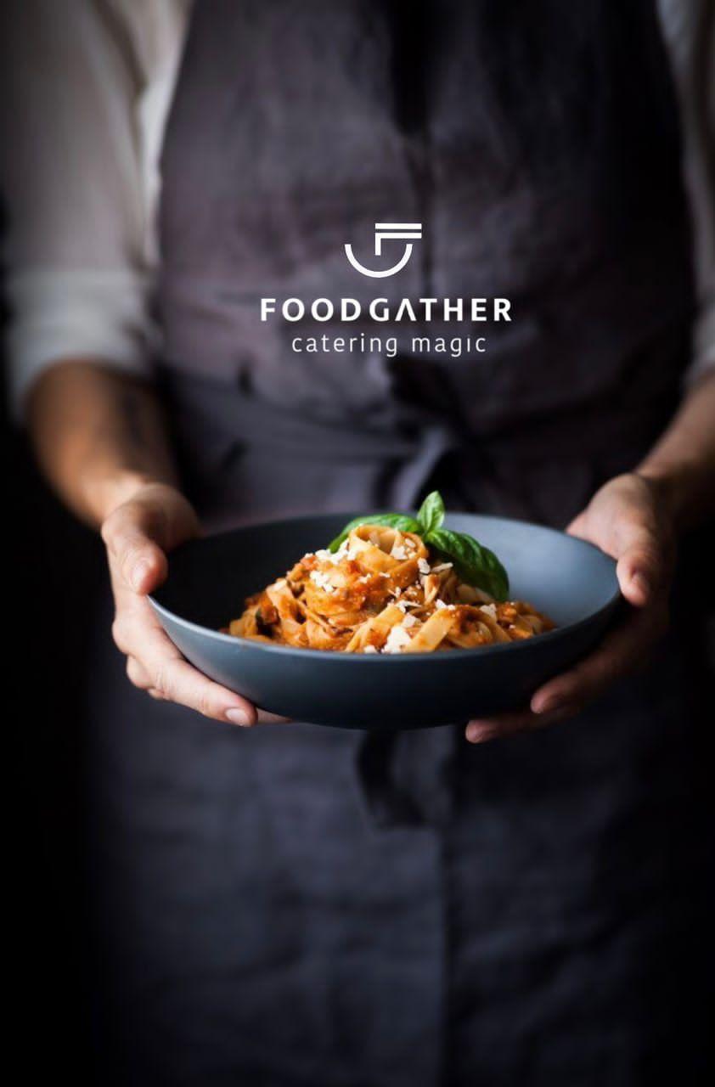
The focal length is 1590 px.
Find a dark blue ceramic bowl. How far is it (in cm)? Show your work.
Position in the image: (384, 678)
Edge pixels: (166, 628), (609, 622)
Span in pixels = sqrt((609 - 166)**2 + (628 - 622)**2) = 443 px
Actual span ~ 21.7 cm
Distance from the camera = focal length * actual span / span in pixels = 1590 * 21.7 / 443 = 77.9 cm
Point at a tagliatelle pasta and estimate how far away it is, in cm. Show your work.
Position in the image: (380, 602)
Edge pixels: (250, 599), (550, 622)
Span in pixels = sqrt((550 - 250)**2 + (622 - 599)**2) = 301 px
Actual span ~ 15.8 cm
Distance from the camera = focal length * actual span / span in pixels = 1590 * 15.8 / 301 = 83.5 cm
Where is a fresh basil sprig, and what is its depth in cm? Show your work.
Position in the image: (443, 543)
Edge pixels: (354, 519), (506, 575)
Span in pixels = sqrt((506 - 354)**2 + (575 - 519)**2) = 162 px
Actual span ~ 8.8 cm
Distance from the camera = focal length * actual span / span in pixels = 1590 * 8.8 / 162 = 86.4 cm
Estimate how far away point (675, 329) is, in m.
1.059
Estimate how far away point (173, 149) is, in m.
1.027
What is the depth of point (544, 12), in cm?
100.1
